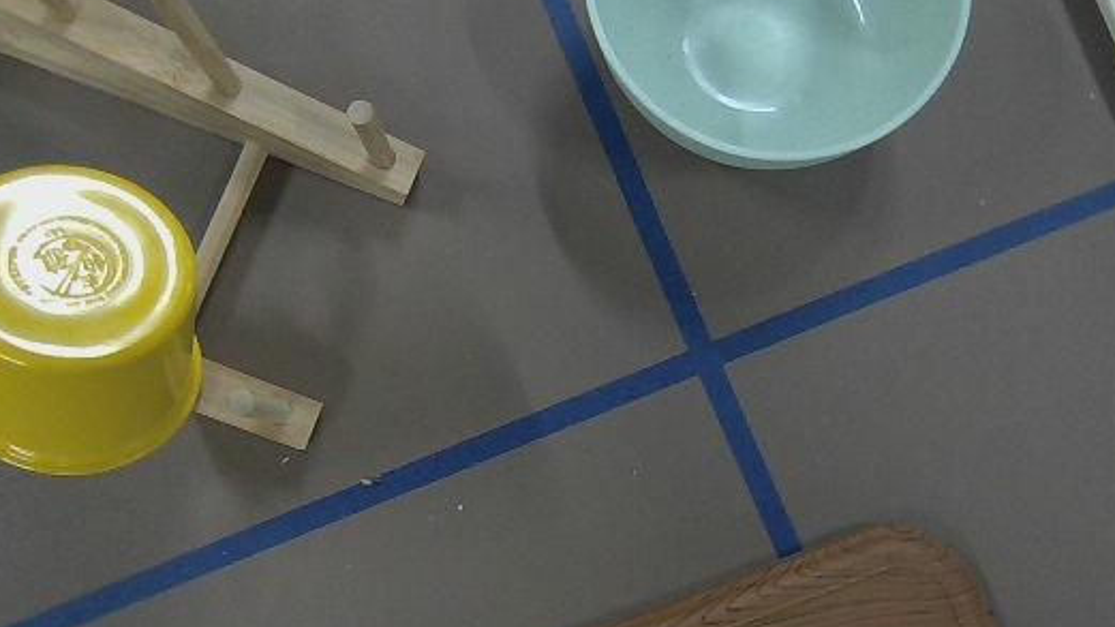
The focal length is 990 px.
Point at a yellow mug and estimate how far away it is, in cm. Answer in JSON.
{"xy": [58, 302], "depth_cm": 26.7}
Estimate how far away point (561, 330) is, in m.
0.380
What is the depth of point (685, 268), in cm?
38.5
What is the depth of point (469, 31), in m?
0.392
